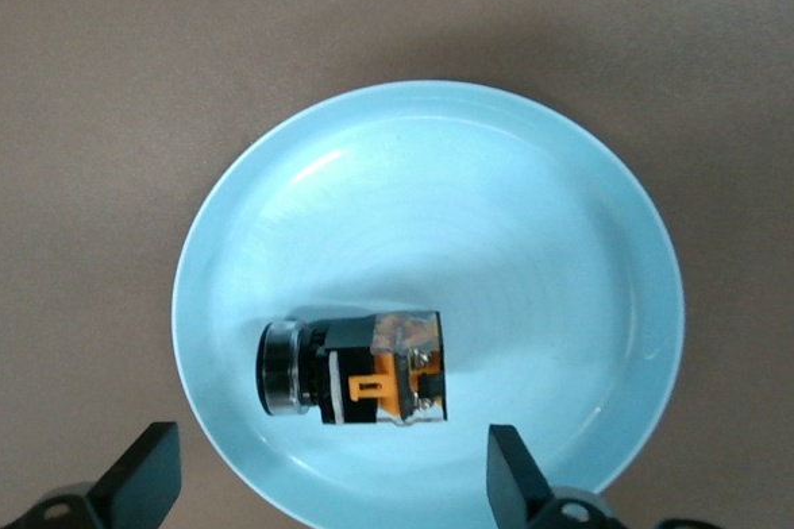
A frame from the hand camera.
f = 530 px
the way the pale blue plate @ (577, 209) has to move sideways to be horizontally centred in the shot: left.
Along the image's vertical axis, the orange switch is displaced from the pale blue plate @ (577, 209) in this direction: down.
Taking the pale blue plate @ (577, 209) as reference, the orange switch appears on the left side in the photo.
